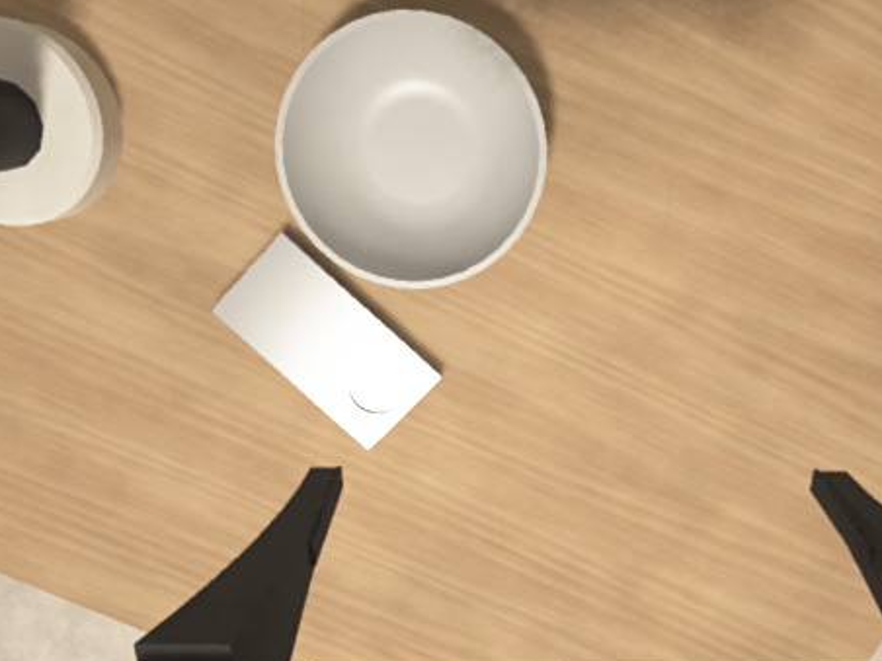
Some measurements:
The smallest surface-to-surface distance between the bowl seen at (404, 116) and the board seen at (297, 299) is 0.9 in.
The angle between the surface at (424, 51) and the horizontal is 48 degrees.
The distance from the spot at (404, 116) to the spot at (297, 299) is 3.9 in.
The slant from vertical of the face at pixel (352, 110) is 56 degrees.
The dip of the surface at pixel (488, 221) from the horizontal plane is 50 degrees.
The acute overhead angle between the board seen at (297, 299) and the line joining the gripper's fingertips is 44 degrees.
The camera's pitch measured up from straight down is 17 degrees.
